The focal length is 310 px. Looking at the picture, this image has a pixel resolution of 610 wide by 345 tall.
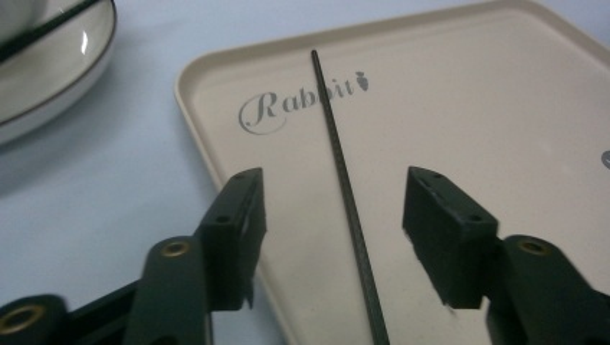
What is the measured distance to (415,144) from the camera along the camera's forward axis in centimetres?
20.1

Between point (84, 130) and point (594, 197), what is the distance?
31.5 cm

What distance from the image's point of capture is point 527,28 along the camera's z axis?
31.1 cm

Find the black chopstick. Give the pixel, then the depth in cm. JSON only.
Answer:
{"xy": [344, 189], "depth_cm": 17.3}

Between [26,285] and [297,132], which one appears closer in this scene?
[26,285]

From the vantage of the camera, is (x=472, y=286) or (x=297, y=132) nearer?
(x=472, y=286)

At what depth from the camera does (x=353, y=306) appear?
0.464ft

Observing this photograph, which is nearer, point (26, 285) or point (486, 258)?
point (486, 258)

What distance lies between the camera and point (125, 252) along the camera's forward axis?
0.140m

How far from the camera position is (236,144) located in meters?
0.178

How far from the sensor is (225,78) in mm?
205

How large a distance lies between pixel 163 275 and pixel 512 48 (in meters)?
0.343

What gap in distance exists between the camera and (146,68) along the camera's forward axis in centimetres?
20.1

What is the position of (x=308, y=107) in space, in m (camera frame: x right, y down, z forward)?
(0.002, -0.043, 0.203)

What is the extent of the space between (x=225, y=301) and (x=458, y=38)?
0.982 feet

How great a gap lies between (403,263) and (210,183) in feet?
0.353

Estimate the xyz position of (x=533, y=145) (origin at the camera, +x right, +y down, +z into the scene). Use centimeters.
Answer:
(16.1, -1.9, 21.9)

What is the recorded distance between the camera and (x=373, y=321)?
0.138m
